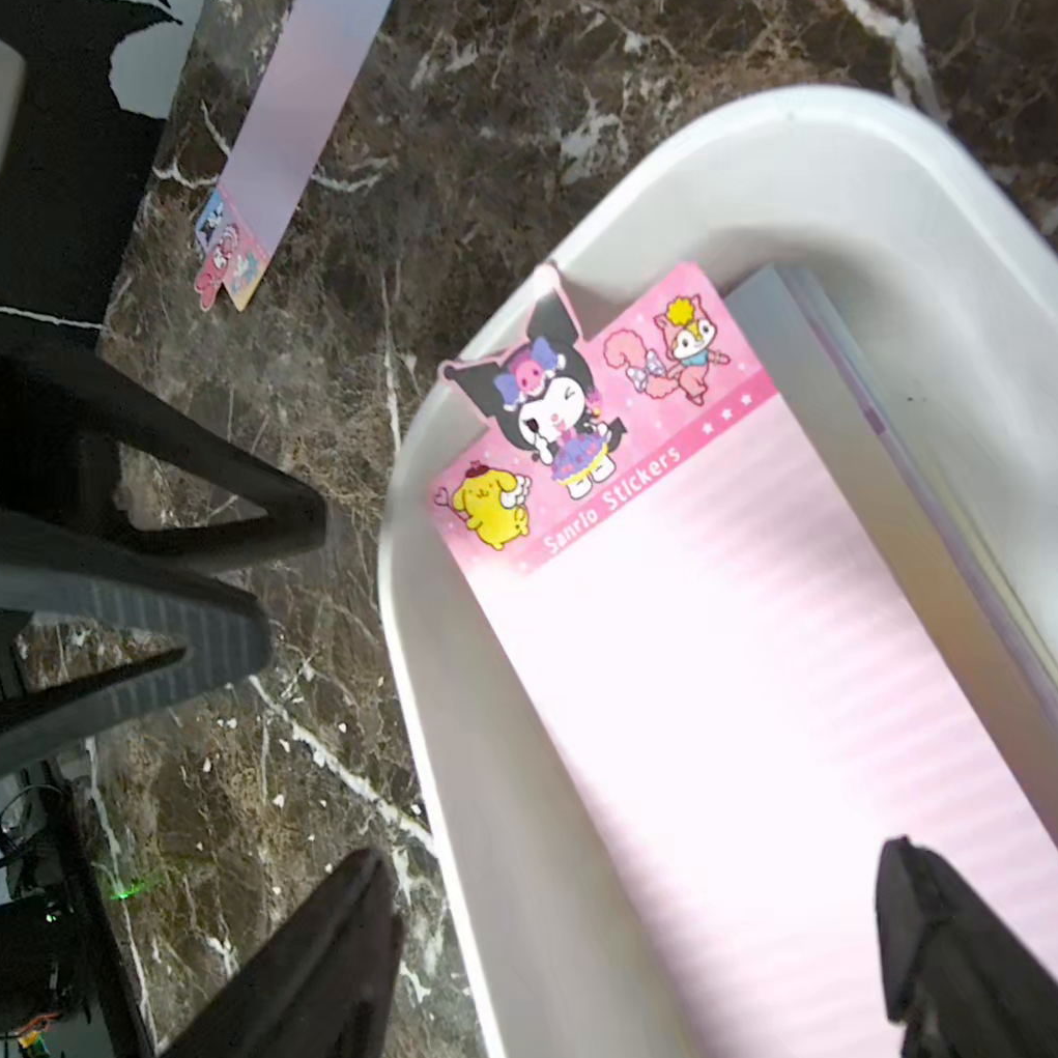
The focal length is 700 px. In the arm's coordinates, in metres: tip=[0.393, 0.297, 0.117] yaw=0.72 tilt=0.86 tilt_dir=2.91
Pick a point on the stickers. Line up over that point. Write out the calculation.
Stickers: pixel (724, 699)
Where the gripper would land: (819, 783)
Offset right in the image: about -0.018 m
Offset up in the image: about 0.016 m
Image right, in the arm's axes = (cos(yaw), sin(yaw)) = (cos(0.72), sin(0.72)) = (0.752, 0.659)
Image up, in the arm's axes = (-sin(yaw), cos(yaw)) = (-0.659, 0.752)
Move = offset right * image right + offset up * image up = -0.018 * (0.752, 0.659) + 0.016 * (-0.659, 0.752) = (-0.024, 0.000) m
Goal = tip + move = (0.393, 0.297) + (-0.024, 0.000) = (0.369, 0.297) m
Distance to move = sqrt((-0.024)^2 + 0.000^2) = 0.024 m
Lined up already (within 0.02 m)? 0.024 >= 0.02, so no
